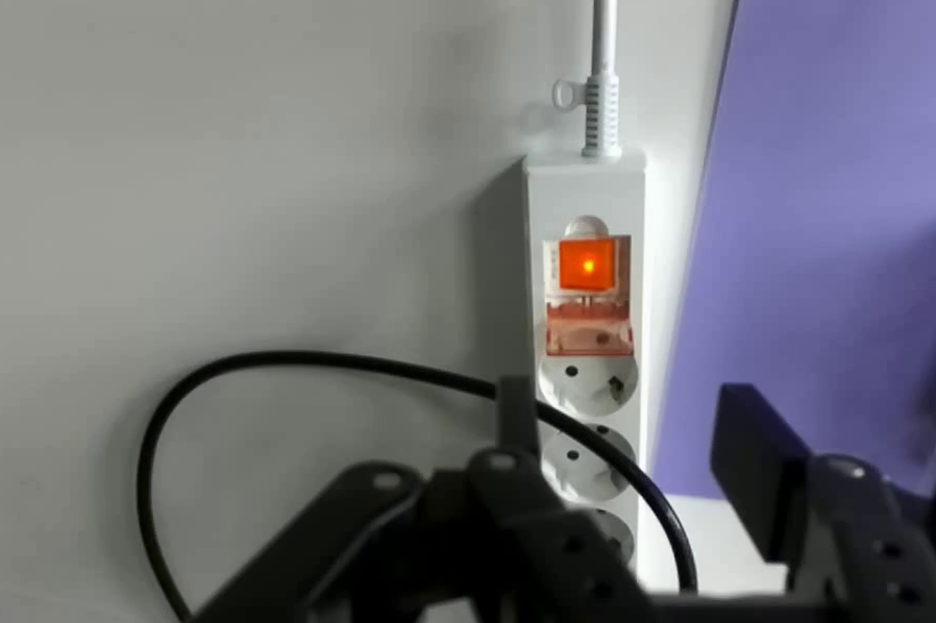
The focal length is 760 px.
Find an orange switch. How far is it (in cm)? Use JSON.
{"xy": [586, 252], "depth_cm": 29.1}
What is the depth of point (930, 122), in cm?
29.9
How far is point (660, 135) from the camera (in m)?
0.311
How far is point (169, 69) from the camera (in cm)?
32.2
